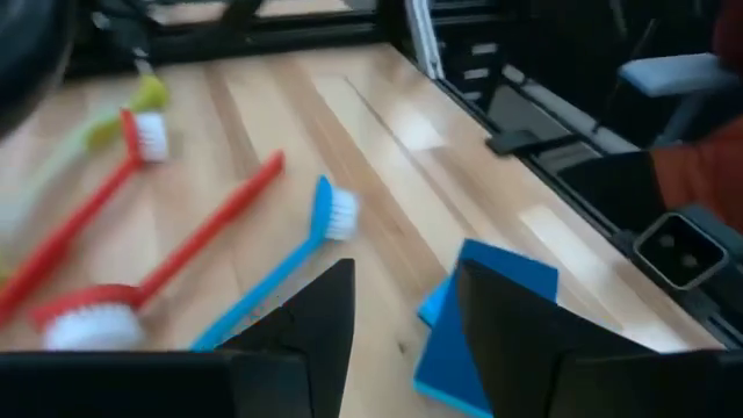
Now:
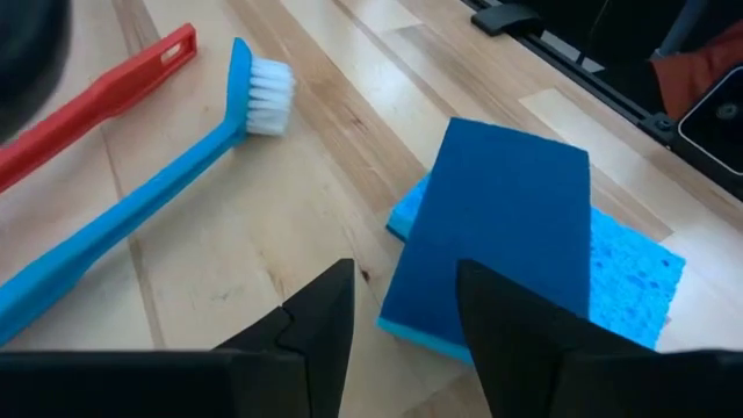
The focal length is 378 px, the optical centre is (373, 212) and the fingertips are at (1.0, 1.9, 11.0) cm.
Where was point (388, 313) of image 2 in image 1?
[421, 379]
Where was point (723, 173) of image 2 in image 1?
[668, 286]
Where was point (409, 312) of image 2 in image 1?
[436, 377]
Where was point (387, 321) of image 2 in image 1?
[419, 382]
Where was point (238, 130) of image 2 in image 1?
[320, 240]
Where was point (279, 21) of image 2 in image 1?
[339, 141]
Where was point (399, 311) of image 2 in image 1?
[428, 379]
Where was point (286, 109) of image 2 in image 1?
[351, 226]
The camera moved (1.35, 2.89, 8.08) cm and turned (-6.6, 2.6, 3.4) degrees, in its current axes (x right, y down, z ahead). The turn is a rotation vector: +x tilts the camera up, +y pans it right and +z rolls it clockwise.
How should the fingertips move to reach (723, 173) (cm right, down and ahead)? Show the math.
Same point in image 1: (668, 286)
Lens distortion: small
With the camera's turn undone = (668, 286) rotated by (6.6, -2.6, -3.4) degrees = (640, 224)
Disparity in x = 640 - 723 = -83 px
Pixels from centre = 640 - 373 = 267 px
Depth = (focal length * move right - pixels from centre * move ahead) / disparity = (378 * 1.35 - 267 * 8.08) / (-83) = (510.3 - 2157.36) / (-83) = -1647.06 / (-83) = 19.8 cm
Right of the camera ≈ 18.6 cm
Down from the camera ≈ -2.1 cm
From the fingertips = (right, down, depth) - fingertips = (18.6, -2.1, 19.8) - (1.0, 1.9, 11.0) = (17.6, -4.0, 8.8) cm
If I closed now, would that point be between the fingertips? no
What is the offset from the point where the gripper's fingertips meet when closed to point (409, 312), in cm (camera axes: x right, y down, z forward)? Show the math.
Same point in image 1: (436, 377)
Lens distortion: small, but there's too little parallax to triangulate reliably
Depth by eye ≈ 11.2 cm
Right of the camera = (x - centre x) * depth / focal length = (409 - 373) * 11.2 / 378 = 1.1 cm
Down from the camera = (y - centre y) * depth / focal length = (312 - 212) * 11.2 / 378 = 3.0 cm
From the fingertips = (right, down, depth) - fingertips = (1.1, 3.0, 11.2) - (1.0, 1.9, 11.0) = (0.1, 1.1, 0.2) cm
If I closed now, would that point be between the fingertips? maybe
